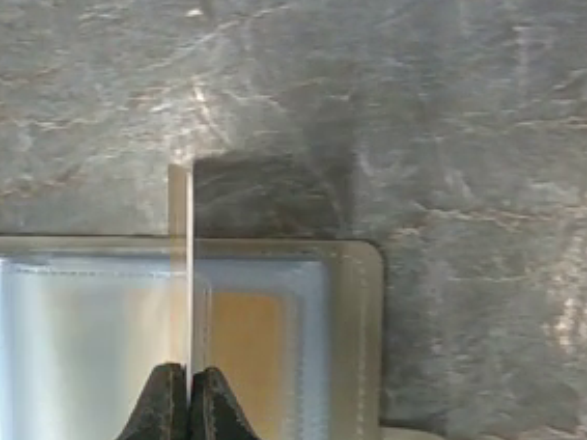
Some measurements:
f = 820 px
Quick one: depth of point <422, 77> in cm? About 17.3 cm
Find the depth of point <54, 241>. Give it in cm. About 19.0 cm
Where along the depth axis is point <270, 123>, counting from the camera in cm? About 17.9 cm
